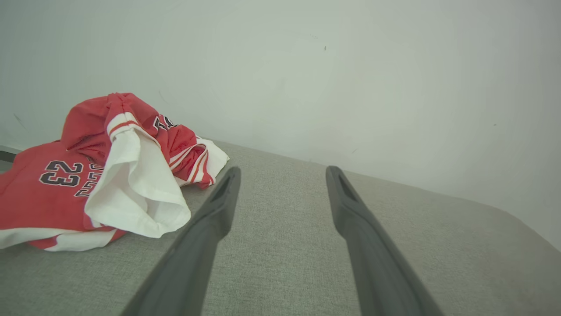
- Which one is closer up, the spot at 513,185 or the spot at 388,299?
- The spot at 388,299.
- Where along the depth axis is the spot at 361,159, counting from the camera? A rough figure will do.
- 66 cm.
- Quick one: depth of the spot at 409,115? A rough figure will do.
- 60 cm.
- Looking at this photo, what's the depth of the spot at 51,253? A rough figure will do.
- 18 cm.
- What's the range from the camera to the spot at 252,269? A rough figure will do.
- 22 cm.
